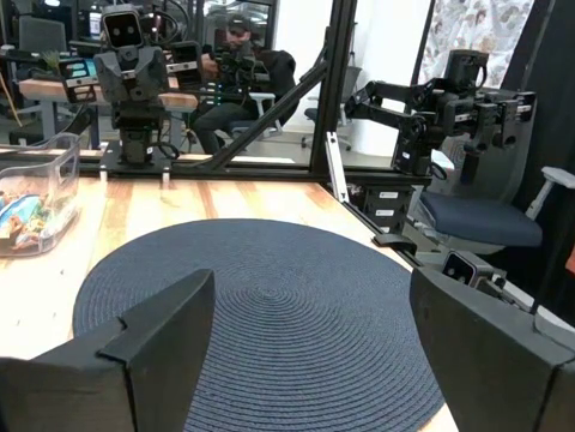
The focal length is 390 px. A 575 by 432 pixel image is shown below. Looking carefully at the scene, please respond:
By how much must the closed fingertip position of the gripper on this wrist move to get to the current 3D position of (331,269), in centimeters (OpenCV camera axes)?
(4.6, 4.6, 37.0)

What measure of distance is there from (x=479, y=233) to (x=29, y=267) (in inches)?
67.08

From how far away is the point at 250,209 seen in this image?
25.04 inches

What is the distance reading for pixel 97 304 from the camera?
359mm

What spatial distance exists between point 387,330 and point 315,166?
1.604 ft

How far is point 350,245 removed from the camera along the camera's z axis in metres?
0.549

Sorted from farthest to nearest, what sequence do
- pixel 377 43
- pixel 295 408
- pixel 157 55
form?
1. pixel 377 43
2. pixel 157 55
3. pixel 295 408

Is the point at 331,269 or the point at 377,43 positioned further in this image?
the point at 377,43

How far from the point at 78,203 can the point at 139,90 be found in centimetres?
19.6

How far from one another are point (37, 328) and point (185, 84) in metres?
0.367

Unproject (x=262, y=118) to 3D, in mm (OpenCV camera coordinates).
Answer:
(-47, -187, 744)

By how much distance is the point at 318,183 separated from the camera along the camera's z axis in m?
0.824

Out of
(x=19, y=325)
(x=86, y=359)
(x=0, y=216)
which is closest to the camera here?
(x=86, y=359)

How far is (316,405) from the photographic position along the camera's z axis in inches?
11.28

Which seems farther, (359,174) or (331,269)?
(359,174)

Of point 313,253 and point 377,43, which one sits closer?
point 313,253

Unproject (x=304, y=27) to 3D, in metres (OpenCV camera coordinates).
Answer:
(0.139, -1.519, 3.125)

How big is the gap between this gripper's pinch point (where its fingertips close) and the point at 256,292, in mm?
313

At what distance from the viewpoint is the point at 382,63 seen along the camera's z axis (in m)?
3.363

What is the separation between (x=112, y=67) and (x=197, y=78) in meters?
0.114

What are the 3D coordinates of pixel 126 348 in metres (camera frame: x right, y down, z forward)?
(-0.026, 0.022, 0.062)

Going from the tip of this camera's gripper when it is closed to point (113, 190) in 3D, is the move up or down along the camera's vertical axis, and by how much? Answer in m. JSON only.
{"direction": "up", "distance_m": 0.063}

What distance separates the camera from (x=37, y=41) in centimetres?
253.8

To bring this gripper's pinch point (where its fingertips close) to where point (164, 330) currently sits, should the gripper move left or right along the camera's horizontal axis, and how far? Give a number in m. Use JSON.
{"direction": "left", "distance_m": 0.031}

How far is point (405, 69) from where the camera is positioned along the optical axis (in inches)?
131.23

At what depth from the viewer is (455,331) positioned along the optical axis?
8.4 centimetres

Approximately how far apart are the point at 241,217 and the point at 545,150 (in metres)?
1.622
